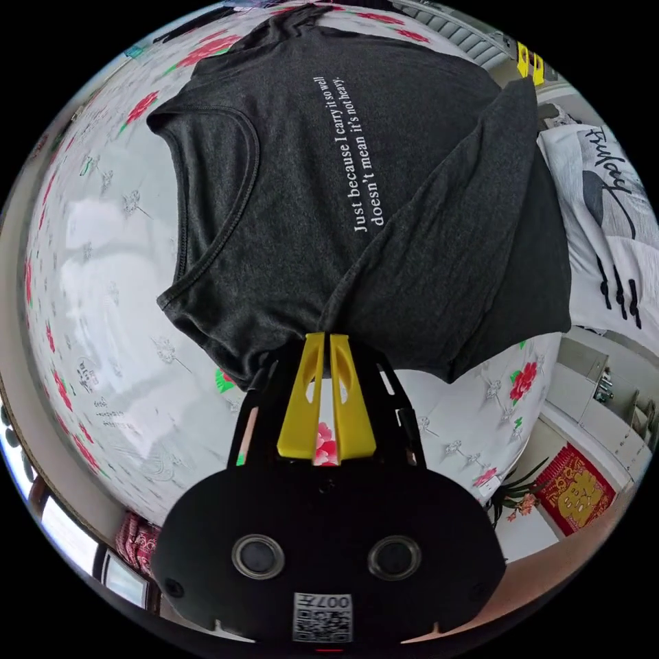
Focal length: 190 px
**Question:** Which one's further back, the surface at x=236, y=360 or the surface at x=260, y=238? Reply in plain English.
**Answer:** The surface at x=236, y=360 is farther.

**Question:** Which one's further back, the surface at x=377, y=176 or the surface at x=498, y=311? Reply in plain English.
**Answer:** The surface at x=498, y=311 is farther.

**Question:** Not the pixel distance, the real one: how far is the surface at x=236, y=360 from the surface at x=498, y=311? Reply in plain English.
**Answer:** Approximately 260 millimeters.

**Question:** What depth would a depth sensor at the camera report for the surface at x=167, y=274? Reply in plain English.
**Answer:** Roughly 130 millimeters from the viewpoint.

